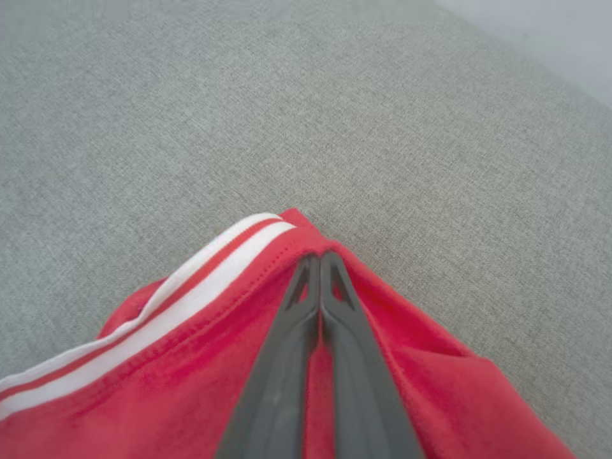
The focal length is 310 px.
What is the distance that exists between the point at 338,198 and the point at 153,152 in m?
0.10

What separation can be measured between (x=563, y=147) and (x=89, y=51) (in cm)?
30.1

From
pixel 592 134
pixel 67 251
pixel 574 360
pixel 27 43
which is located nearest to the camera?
pixel 574 360

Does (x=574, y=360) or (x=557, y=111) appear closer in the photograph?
(x=574, y=360)

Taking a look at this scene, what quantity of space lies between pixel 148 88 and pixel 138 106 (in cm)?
1.4

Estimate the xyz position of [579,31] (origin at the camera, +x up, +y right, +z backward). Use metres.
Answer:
(0.197, 0.270, -0.293)

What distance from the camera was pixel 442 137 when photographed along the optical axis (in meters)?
0.18

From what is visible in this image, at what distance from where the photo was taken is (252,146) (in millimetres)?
177

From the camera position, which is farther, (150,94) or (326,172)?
(150,94)

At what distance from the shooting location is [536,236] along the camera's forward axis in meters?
0.15

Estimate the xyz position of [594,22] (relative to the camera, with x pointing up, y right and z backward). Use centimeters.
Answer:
(20.0, 27.5, -28.0)

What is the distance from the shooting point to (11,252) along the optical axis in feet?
0.55

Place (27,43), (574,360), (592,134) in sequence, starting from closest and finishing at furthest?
(574,360) < (592,134) < (27,43)

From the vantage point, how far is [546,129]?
7.30 inches

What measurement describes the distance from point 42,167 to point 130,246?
0.07 metres

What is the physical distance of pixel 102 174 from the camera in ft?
0.58

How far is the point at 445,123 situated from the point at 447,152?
20 millimetres

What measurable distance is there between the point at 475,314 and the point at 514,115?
0.433 ft

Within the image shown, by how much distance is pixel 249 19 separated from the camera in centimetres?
21.8

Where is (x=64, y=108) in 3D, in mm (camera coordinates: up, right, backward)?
(71, -141, -196)

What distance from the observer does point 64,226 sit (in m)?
0.17

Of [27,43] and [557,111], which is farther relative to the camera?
[27,43]

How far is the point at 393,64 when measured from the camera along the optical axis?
0.20 m
